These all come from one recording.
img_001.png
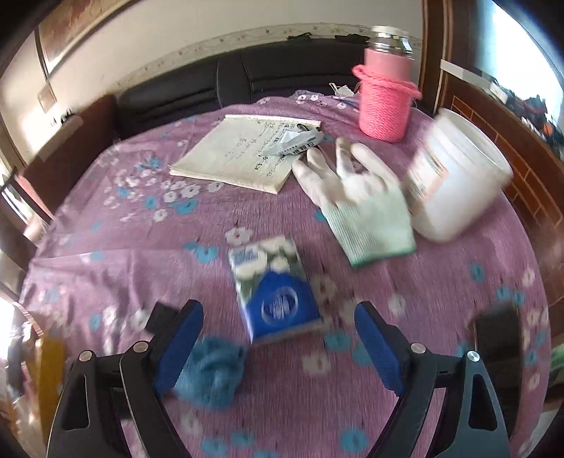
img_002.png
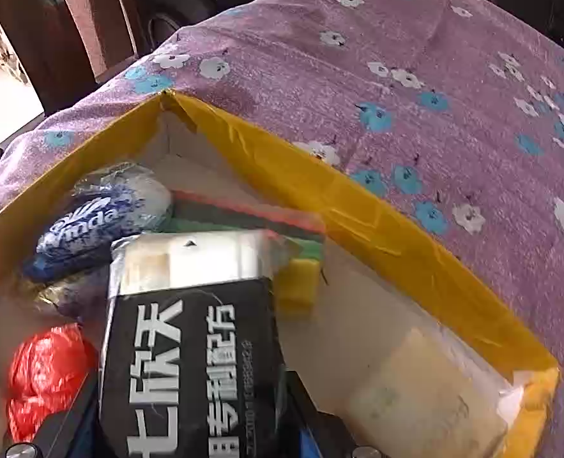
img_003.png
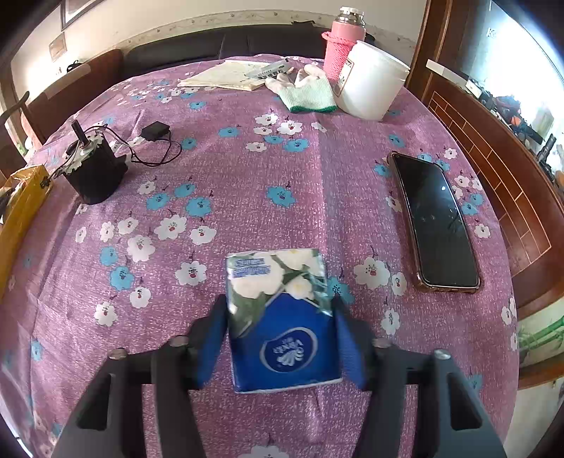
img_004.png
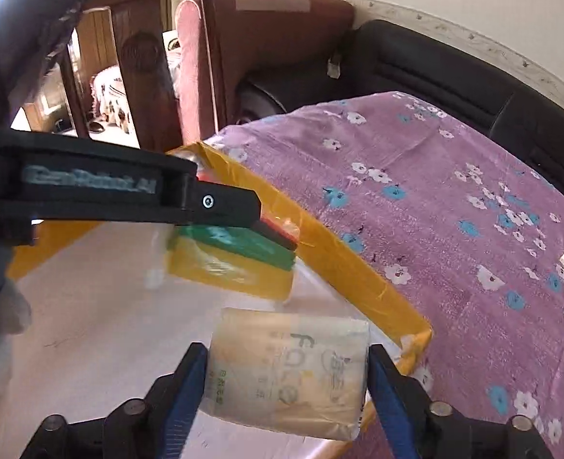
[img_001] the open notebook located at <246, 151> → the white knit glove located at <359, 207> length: 19.0 cm
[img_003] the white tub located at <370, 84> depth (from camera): 20.0 cm
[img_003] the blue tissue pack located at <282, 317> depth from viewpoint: 9.8 cm
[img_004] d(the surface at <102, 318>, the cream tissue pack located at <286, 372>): 14.0 cm
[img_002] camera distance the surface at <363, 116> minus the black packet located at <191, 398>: 14.8 cm
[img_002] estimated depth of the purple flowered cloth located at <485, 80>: 30.7 cm
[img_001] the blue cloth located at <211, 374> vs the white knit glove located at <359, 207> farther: the white knit glove
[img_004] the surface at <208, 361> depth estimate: 10.1 cm
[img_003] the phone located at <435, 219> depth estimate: 15.7 cm
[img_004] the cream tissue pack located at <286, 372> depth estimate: 9.5 cm
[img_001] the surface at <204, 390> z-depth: 10.8 cm
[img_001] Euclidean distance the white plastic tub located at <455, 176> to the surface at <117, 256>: 35.2 cm
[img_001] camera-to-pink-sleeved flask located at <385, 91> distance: 20.6 cm
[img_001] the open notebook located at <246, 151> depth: 28.8 cm
